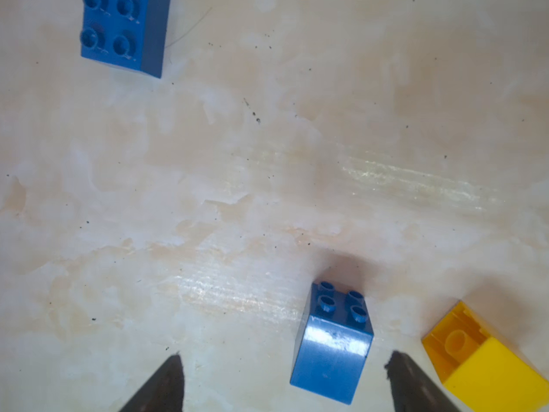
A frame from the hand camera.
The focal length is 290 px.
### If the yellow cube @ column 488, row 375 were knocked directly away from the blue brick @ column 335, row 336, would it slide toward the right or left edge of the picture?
right

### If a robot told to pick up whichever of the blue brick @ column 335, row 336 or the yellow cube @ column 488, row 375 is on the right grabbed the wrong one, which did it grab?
the blue brick

